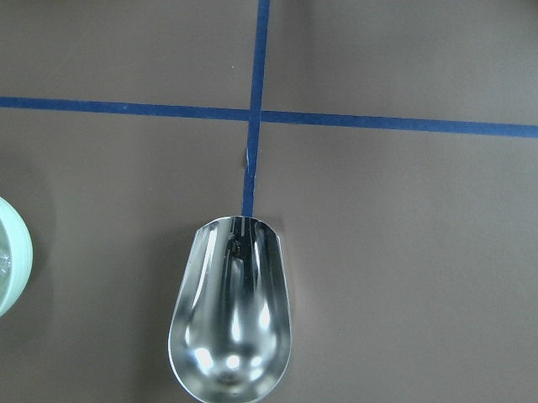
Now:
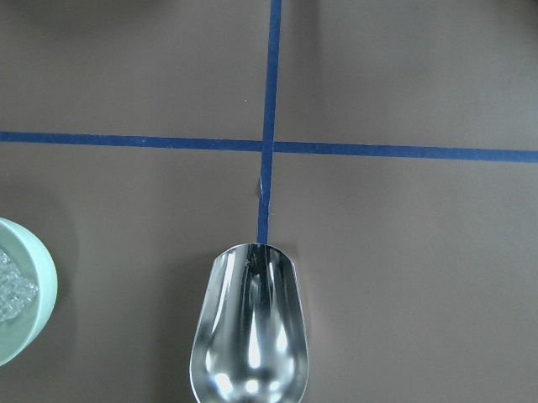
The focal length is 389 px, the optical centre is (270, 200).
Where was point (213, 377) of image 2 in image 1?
[193, 352]
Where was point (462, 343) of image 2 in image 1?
[450, 322]
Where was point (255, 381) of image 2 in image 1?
[237, 357]
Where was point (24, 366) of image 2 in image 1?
out of view
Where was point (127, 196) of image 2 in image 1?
[107, 165]
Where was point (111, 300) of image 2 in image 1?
[89, 274]
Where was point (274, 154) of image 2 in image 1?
[261, 123]
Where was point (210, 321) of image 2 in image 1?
[191, 296]
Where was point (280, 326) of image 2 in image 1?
[263, 301]
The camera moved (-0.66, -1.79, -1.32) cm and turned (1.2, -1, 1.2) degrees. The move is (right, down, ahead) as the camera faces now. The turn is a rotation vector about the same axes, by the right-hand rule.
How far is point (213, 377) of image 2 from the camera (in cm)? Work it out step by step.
Match in image 1: (193, 352)
Lens distortion: small
With the camera's turn undone = (193, 352) rotated by (-1.2, 1, -1.2) degrees = (203, 362)
Disparity in y = 362 - 377 = -15 px
Pixels from centre = 362 - 200 = 162 px
Depth = (focal length * move down - pixels from centre * move ahead) / disparity = (389 * (-1.79) - 162 * (-1.32)) / (-15) = (-696.31 - (-213.84)) / (-15) = -482.47 / (-15) = 32.2 cm
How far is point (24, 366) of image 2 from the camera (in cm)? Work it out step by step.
Match in image 1: out of view, so can't triangulate
Depth ~ 38.3 cm
